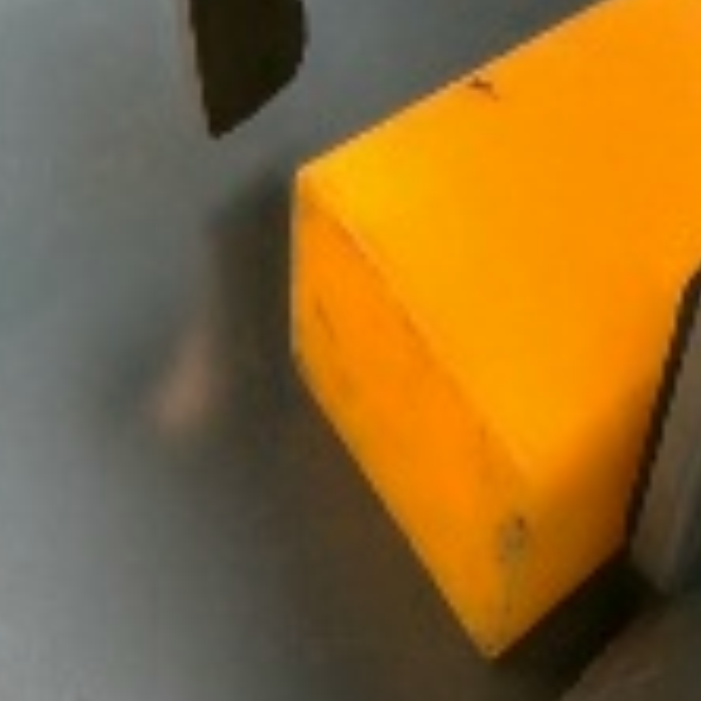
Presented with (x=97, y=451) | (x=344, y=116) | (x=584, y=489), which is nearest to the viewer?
(x=584, y=489)

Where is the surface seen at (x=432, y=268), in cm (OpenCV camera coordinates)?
(1.1, -0.8, 12.8)

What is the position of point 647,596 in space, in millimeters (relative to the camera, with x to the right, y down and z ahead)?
(43, 27, 138)

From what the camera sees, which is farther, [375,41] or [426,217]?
[375,41]

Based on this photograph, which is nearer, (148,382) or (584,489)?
(584,489)

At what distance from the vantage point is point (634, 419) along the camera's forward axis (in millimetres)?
120

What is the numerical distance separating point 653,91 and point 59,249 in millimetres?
98

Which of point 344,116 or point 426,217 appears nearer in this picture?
point 426,217

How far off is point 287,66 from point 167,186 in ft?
0.086

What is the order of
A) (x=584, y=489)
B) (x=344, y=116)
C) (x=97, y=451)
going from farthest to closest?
(x=344, y=116), (x=97, y=451), (x=584, y=489)

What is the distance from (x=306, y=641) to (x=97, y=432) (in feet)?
0.135

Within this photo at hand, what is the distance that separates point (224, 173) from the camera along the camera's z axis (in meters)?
0.180

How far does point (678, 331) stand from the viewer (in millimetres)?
115

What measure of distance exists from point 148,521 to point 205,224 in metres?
0.046

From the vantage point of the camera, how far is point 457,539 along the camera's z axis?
0.422ft

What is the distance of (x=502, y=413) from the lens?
115 millimetres

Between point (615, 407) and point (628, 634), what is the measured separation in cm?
2.6

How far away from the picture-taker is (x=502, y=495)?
0.382ft

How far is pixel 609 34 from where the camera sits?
159mm

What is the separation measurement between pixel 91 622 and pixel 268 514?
0.027 metres

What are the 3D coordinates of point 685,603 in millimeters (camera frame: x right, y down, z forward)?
(43, 24, 123)

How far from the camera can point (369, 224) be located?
0.132 meters

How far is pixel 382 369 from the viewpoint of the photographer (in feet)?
0.430
